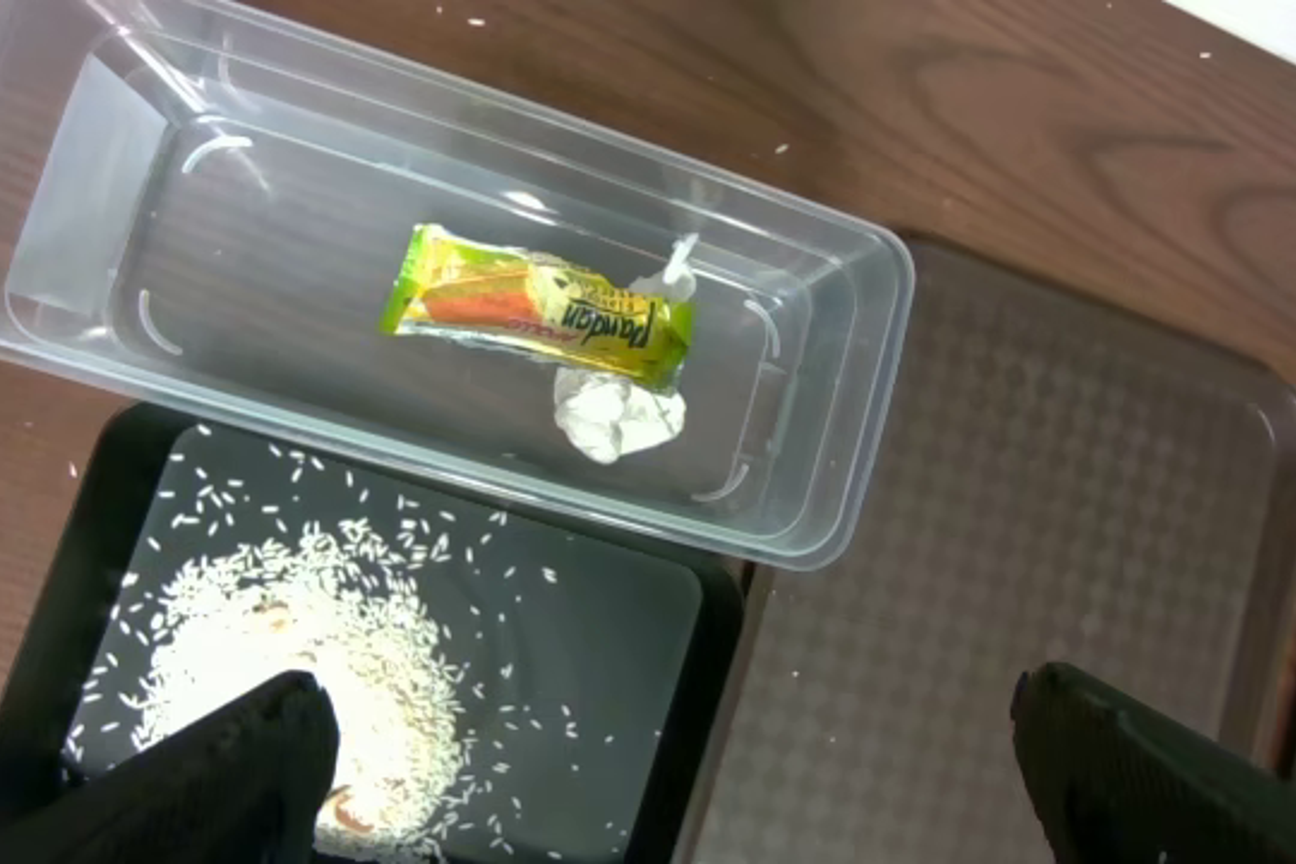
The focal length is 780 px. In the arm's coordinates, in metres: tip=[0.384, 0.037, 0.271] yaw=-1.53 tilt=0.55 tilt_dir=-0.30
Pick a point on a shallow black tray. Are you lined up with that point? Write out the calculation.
Shallow black tray: pixel (644, 603)
Going straight down, the gripper lands at: (546, 541)
Gap right in the picture ≈ 0.047 m
Gap up in the picture ≈ -0.030 m
Picture right, in the arm's axes = (cos(yaw), sin(yaw)) = (cos(-1.53), sin(-1.53)) = (0.041, -0.999)
Picture up, in the arm's axes = (-sin(yaw), cos(yaw)) = (0.999, 0.041)
Move = gap right · picture right + gap up · picture up = 0.047 · (0.041, -0.999) + (-0.030) · (0.999, 0.041) = (-0.028, -0.048) m
Target = tip + move = (0.384, 0.037) + (-0.028, -0.048) = (0.356, -0.011) m
Distance to move = √((-0.028)² + (-0.048)²) = 0.056 m
Lined up (within 0.02 m)? 0.056 ≥ 0.02, so no
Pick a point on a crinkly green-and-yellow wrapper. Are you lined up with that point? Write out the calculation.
Crinkly green-and-yellow wrapper: pixel (483, 296)
Going straight down, the gripper lands at: (546, 541)
Gap right in the picture ≈ -0.031 m
Gap up in the picture ≈ 0.107 m
Picture right, in the arm's axes = (cos(yaw), sin(yaw)) = (cos(-1.53), sin(-1.53)) = (0.041, -0.999)
Picture up, in the arm's axes = (-sin(yaw), cos(yaw)) = (0.999, 0.041)
Move = gap right · picture right + gap up · picture up = -0.031 · (0.041, -0.999) + 0.107 · (0.999, 0.041) = (0.106, 0.035) m
Target = tip + move = (0.384, 0.037) + (0.106, 0.035) = (0.490, 0.072) m
Distance to move = √(0.106² + 0.035²) = 0.112 m
Lined up (within 0.02 m)? 0.112 ≥ 0.02, so no
